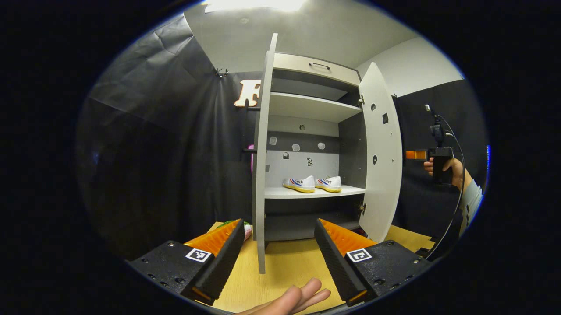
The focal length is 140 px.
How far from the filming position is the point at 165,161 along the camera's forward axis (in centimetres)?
48.3

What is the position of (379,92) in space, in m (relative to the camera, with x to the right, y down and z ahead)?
(0.442, -0.340, 0.439)

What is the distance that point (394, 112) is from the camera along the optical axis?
376 mm

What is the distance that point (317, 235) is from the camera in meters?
0.132

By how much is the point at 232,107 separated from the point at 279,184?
2.377 ft

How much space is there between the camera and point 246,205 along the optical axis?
922mm

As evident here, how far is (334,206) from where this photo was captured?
0.778 metres

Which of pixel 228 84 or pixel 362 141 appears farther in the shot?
pixel 228 84

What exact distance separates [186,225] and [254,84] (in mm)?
1225

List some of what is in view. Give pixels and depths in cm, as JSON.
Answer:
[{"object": "cabinet", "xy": [307, 107], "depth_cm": 64.5}]

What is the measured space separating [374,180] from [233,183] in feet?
2.771

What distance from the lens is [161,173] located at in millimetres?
454

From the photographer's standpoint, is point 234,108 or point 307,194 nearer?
point 307,194

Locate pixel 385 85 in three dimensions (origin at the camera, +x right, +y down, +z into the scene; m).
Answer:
(0.452, -0.362, 0.384)

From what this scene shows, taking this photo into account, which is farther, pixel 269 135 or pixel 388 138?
pixel 269 135

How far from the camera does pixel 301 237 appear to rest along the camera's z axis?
45.9 centimetres

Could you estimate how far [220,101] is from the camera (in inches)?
36.49

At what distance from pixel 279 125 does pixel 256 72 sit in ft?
2.332
